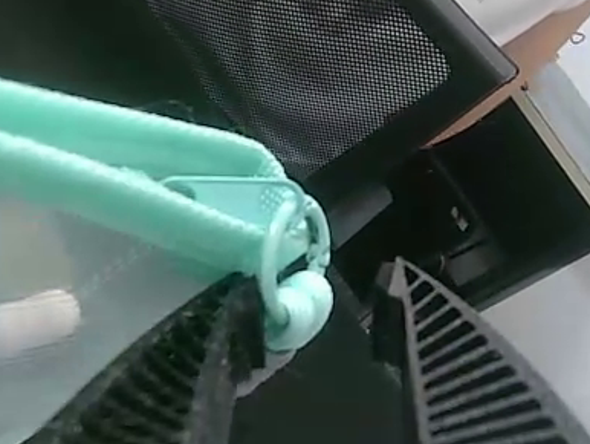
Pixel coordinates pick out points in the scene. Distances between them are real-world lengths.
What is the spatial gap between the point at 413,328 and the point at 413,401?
0.017 metres

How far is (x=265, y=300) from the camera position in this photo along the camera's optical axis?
133 mm

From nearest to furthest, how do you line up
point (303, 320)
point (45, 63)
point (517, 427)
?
point (517, 427) < point (303, 320) < point (45, 63)

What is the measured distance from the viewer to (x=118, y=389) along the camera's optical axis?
10.0 centimetres

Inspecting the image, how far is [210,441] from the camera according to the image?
0.329 feet

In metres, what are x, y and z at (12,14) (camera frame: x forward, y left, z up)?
(0.423, 0.167, 0.123)

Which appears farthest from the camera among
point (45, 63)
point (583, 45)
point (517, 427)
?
point (583, 45)

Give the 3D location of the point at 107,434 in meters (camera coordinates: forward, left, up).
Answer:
(0.093, 0.024, -0.027)

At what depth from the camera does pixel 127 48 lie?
48.4 centimetres

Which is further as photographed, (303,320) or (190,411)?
(303,320)

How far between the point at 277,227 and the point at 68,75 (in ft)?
1.097

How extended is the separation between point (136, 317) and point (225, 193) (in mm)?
34

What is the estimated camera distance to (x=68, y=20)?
455 millimetres

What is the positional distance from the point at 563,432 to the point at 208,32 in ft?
1.723

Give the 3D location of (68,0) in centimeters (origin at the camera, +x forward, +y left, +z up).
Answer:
(46.5, 14.8, 14.5)

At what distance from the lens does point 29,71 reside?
1.341 feet

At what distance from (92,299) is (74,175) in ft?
0.122

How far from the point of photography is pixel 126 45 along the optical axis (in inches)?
19.08

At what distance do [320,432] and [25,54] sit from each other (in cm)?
28.3

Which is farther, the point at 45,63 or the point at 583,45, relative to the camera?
the point at 583,45

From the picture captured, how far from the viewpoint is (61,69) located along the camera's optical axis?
16.81 inches

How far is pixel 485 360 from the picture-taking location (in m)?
0.110

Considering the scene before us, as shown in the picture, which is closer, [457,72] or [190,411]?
[190,411]
